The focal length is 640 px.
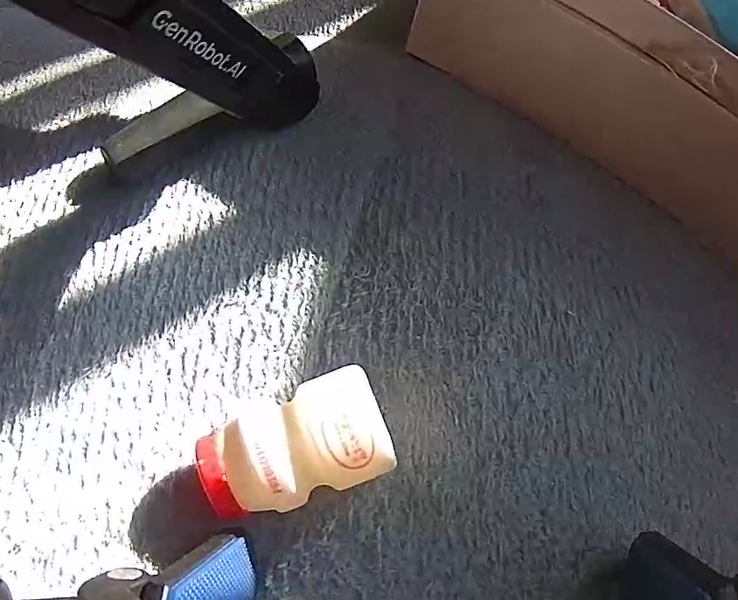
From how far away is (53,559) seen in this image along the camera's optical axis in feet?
0.445

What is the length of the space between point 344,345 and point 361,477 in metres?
0.043

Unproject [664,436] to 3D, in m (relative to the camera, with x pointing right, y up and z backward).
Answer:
(0.083, -0.037, -0.170)

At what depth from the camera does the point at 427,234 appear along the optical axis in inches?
7.85

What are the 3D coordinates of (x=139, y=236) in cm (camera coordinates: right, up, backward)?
(-6.9, 2.0, -18.8)

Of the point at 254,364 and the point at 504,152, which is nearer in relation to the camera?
the point at 254,364

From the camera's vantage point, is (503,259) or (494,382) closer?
(494,382)

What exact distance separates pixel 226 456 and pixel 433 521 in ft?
0.171

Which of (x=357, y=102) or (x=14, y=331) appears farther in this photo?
(x=357, y=102)

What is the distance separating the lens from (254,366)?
6.72 inches

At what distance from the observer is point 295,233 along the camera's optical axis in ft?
0.643

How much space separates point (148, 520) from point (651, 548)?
0.375 ft

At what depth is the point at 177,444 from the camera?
0.515 feet

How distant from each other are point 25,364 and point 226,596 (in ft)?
0.303

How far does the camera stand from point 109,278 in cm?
17.9

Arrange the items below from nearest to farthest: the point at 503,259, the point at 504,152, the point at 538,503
the point at 538,503 < the point at 503,259 < the point at 504,152

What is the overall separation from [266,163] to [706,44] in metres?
0.143

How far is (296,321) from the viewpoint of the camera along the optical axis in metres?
0.180

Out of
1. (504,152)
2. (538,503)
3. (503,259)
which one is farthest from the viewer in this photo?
(504,152)

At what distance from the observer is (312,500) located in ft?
0.505

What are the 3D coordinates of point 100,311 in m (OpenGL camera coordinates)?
(-0.075, -0.002, -0.173)

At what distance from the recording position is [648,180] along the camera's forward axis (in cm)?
21.5

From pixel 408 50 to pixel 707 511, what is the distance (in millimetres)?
195
